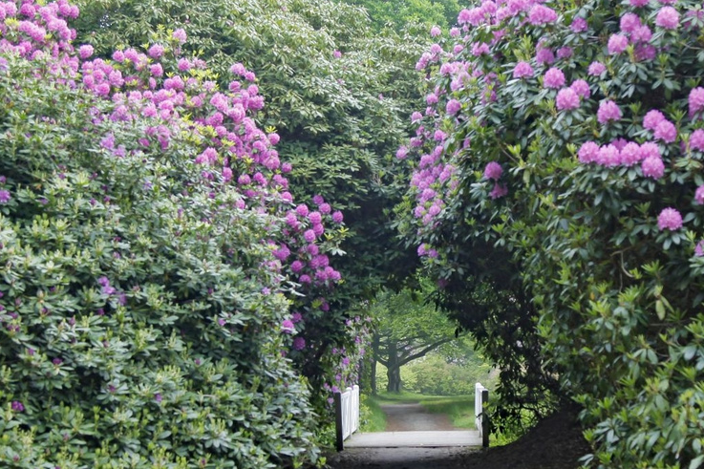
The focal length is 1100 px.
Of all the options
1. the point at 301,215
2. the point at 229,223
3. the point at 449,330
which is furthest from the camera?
the point at 449,330

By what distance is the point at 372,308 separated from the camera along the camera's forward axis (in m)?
20.5

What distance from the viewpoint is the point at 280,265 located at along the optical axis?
12.5 m

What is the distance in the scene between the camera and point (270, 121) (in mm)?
15527

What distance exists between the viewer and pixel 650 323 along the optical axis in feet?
26.2

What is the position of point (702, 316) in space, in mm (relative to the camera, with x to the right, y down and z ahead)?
(2488, 583, 7632)

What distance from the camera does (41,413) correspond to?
9285 millimetres

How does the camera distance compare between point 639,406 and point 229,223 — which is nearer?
point 639,406

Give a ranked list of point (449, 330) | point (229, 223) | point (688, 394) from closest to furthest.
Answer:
point (688, 394) < point (229, 223) < point (449, 330)

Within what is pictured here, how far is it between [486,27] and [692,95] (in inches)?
127

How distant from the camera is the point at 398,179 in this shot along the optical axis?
16.2 m

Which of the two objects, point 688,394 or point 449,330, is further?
point 449,330

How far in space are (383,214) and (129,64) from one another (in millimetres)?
4305

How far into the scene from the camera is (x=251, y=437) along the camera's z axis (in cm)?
1065

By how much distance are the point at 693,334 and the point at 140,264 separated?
5.47 meters

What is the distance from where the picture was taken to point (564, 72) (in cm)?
892

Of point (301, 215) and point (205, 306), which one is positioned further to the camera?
point (301, 215)

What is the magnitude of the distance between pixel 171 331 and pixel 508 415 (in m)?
8.15

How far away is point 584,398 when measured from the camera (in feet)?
30.1

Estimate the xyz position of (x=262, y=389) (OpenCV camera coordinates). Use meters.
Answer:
(-0.93, 1.62, 11.57)

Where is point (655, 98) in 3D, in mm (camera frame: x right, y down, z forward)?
(2357, -1052, 8404)

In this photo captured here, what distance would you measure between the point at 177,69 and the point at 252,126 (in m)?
1.49

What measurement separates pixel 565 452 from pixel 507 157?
5.76 m
